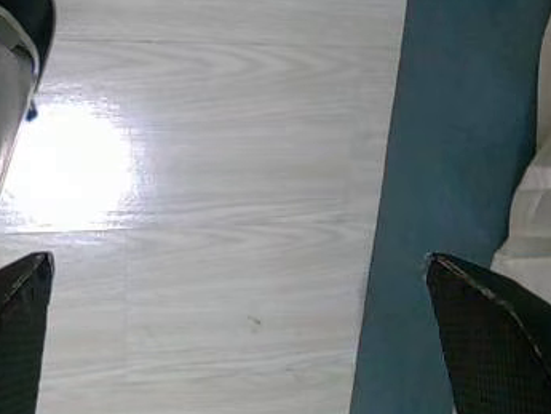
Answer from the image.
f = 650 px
Is the spot at (x=312, y=408) more remote from the camera than the spot at (x=110, y=315)? Yes or no? -> Yes.
depth of the spot at (x=87, y=58)
Use centimeters. -> Around 55.9cm.
If I'm looking through this camera, how far away is the spot at (x=261, y=96) (centimeters)? -> Around 63.7cm.
What depth does the camera see the spot at (x=254, y=139) at (centimeters)? -> Around 65.3cm.
How distant is the spot at (x=87, y=58) from the spot at (x=155, y=77) (centimeters)? -> Around 6.6cm.
